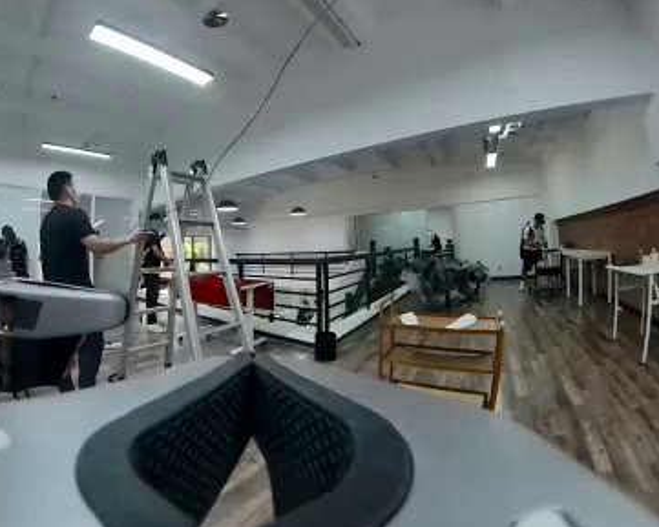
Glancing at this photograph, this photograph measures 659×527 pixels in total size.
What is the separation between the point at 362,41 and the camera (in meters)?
2.589

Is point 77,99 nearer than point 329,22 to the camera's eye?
No

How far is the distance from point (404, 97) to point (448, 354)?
7.651 ft

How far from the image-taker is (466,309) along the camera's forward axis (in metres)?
4.708

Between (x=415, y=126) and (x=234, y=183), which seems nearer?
(x=415, y=126)

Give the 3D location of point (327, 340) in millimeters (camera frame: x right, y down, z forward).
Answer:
(-4, 769, 2804)

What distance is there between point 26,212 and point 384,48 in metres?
6.583

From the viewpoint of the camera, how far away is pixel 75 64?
2020 millimetres

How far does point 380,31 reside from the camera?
8.106 feet

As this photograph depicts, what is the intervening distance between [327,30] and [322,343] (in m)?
3.328

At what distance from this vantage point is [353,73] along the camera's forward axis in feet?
8.902

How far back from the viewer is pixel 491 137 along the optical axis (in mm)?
4377

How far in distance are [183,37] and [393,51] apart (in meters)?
2.431

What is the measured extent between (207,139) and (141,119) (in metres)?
1.538

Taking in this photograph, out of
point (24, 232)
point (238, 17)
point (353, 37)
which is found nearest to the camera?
point (238, 17)

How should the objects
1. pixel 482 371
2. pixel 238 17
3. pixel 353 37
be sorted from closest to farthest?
pixel 482 371 → pixel 238 17 → pixel 353 37

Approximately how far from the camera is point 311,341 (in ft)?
10.113

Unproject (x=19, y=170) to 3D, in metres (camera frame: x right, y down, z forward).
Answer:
(-5.807, -1.577, 2.906)

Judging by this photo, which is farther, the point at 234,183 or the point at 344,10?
the point at 234,183

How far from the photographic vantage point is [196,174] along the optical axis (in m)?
1.841

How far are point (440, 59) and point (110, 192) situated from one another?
243.44 inches

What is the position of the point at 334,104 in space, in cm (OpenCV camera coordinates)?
(13.2, -180.3, 287.2)

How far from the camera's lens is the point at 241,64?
9.664 feet
